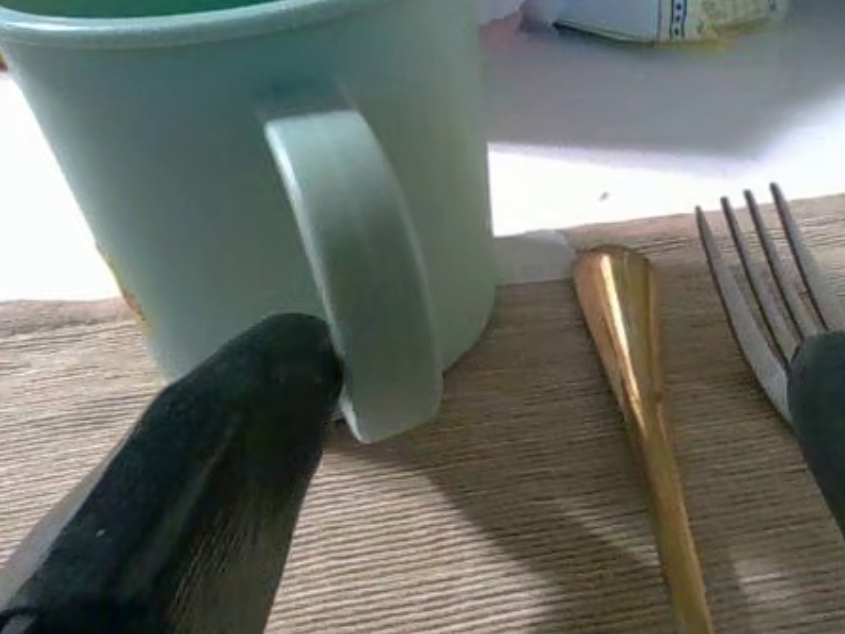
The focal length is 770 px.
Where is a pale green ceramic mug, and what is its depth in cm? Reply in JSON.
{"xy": [248, 121], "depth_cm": 10.2}
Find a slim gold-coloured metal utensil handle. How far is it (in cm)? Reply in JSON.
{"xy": [644, 440], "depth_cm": 13.5}
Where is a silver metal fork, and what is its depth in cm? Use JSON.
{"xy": [759, 280], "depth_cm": 16.5}
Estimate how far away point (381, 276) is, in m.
0.09
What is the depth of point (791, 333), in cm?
15.2
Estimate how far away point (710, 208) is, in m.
0.20
